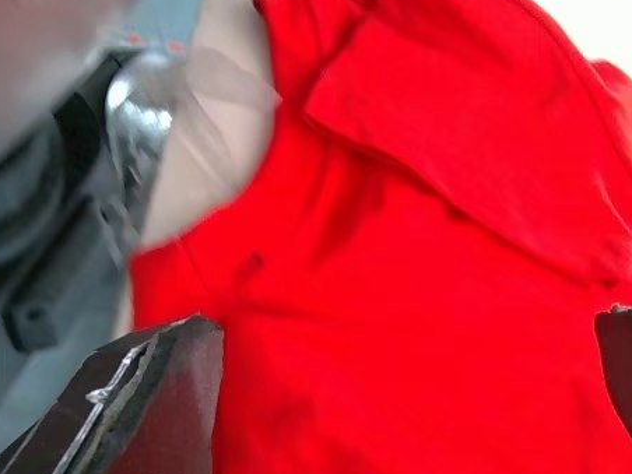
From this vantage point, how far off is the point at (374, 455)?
12.5 centimeters

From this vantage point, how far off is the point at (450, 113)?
20.1 centimeters

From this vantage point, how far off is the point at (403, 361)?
14.2 centimeters

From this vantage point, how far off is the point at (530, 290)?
17.0 centimeters

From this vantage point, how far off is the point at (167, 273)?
14.5 centimeters

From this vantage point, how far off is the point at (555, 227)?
18.8 centimeters

